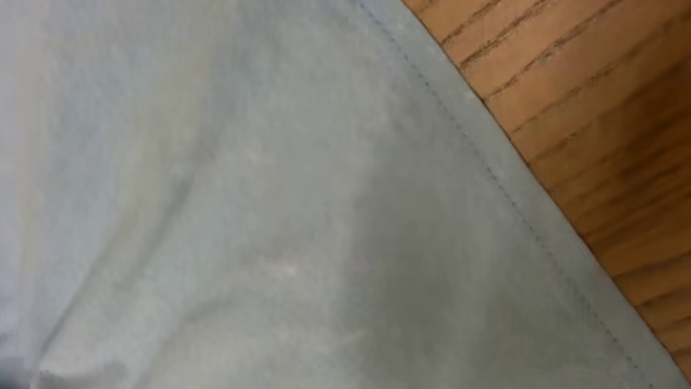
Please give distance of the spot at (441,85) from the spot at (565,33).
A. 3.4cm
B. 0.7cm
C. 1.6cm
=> A
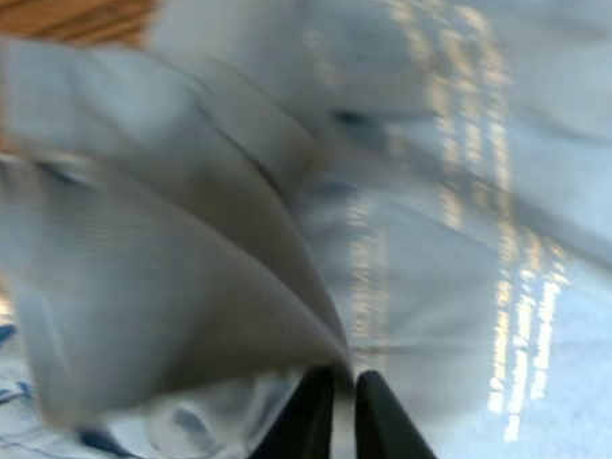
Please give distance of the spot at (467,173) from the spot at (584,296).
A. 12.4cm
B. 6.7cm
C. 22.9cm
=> B
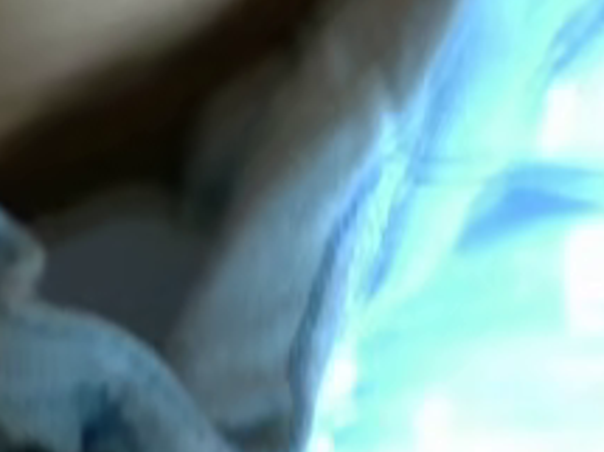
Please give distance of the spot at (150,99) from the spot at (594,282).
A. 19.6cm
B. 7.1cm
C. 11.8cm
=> C
